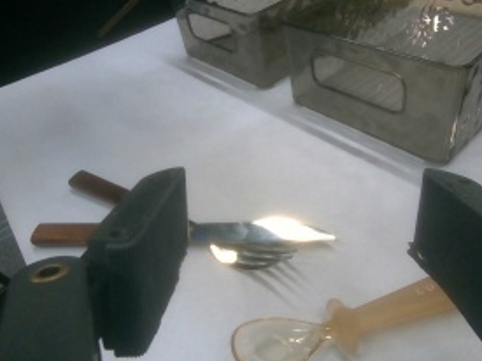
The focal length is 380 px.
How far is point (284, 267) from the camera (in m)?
0.223
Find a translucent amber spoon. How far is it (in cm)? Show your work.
Location: (274, 342)
Edges: (335, 300), (349, 352)
Size in pixels = sqrt((349 - 335)^2 + (352 - 300)^2) = 54 px
Actual size: about 2.6 cm
Distance from the camera = focal length * actual size / size in pixels = 380 * 2.6 / 54 = 18.3 cm
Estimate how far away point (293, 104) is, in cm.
35.2
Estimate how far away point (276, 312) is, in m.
0.203
